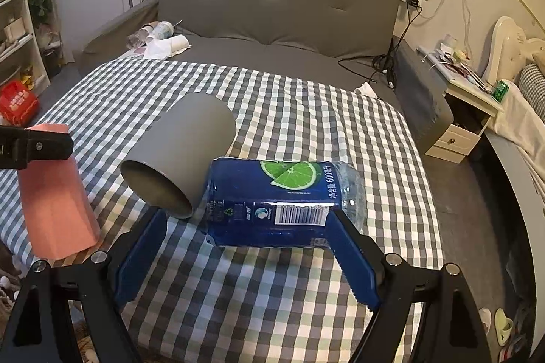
If the grey cup at 166,168 were slid straight toward the blue bottle at 273,204, would it move right or left across the image? right
Suppose the blue bottle at 273,204 gets carried past the grey cup at 166,168 to its far side. Would it go left or right across the image? left
